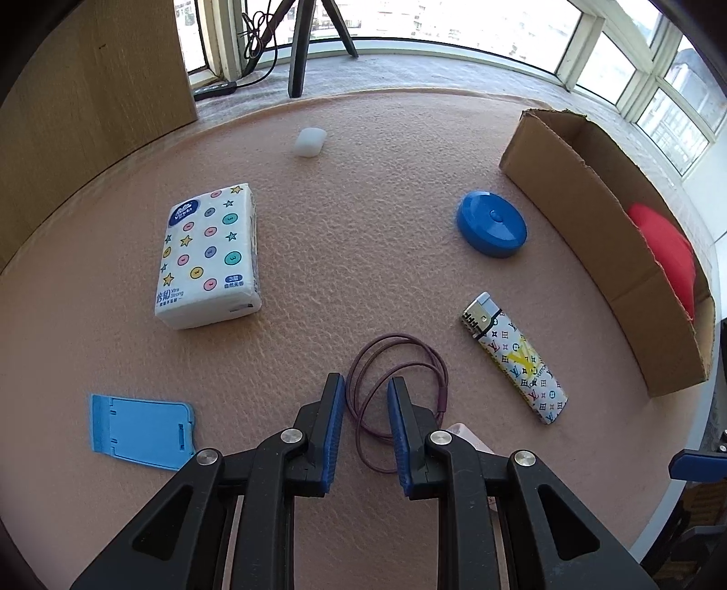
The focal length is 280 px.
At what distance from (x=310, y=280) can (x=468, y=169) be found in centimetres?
16.0

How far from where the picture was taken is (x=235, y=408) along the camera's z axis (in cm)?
11.8

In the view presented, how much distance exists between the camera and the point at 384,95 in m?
0.241

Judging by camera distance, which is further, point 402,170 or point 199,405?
point 402,170

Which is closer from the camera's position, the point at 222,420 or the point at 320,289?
the point at 222,420

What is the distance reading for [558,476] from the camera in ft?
0.369

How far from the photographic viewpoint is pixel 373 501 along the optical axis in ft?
0.351

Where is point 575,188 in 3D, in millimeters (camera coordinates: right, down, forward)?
(151, -87, 144)

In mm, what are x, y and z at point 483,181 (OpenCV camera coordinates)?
(95, -104, 194)

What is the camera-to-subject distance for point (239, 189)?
5.33 inches

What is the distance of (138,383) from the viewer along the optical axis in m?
0.115

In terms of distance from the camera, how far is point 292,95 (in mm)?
231

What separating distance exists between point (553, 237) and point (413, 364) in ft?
0.521

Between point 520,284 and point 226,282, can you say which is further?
point 520,284

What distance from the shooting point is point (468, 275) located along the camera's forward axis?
15.7cm

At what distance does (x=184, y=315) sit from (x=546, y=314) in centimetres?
20.6

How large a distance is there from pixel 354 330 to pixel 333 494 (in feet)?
0.267

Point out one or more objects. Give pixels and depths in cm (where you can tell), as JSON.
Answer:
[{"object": "patterned lighter", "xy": [518, 359], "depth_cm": 12.8}, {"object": "tissue pack", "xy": [209, 257], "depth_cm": 11.6}, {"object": "blue round case", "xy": [493, 223], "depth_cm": 15.9}, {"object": "small white case", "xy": [310, 142], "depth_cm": 18.1}, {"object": "tripod", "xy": [298, 46]}, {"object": "blue phone stand", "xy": [141, 431], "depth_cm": 10.2}]
